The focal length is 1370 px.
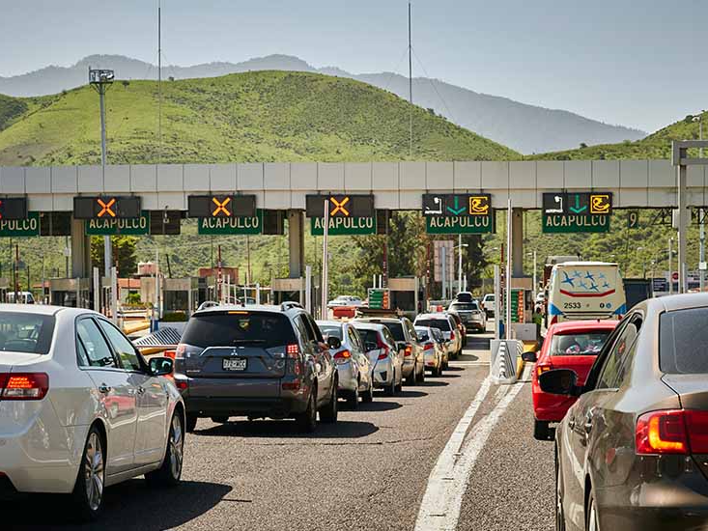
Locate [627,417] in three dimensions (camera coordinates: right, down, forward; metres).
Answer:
(1.16, 0.65, 5.82)

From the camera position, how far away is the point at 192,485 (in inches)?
490

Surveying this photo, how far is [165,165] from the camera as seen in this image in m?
59.2

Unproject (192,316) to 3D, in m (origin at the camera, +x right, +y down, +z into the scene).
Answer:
(-2.17, 0.68, 18.39)

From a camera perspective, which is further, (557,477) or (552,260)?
(552,260)

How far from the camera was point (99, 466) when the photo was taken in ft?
33.3

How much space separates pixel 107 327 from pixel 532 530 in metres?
3.86

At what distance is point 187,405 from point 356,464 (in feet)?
14.6

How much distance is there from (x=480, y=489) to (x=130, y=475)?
3097 millimetres

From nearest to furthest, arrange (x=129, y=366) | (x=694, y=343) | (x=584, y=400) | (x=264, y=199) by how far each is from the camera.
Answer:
(x=694, y=343)
(x=584, y=400)
(x=129, y=366)
(x=264, y=199)

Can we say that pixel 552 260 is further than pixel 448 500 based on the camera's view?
Yes

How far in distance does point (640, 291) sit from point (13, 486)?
56.2 metres

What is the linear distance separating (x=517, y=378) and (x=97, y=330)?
25.2m

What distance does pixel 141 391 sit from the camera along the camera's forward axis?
11.3m

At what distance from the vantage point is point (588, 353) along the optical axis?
17831mm

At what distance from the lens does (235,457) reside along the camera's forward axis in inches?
586

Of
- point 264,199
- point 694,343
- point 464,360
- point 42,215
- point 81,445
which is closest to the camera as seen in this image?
point 694,343

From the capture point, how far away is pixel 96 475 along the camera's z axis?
396 inches

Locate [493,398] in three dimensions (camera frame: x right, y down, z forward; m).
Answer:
(2.68, 2.56, 26.42)

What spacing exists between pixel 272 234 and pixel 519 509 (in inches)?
2123

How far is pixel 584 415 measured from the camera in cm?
724

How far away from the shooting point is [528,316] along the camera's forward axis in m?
64.4

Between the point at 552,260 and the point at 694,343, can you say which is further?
the point at 552,260
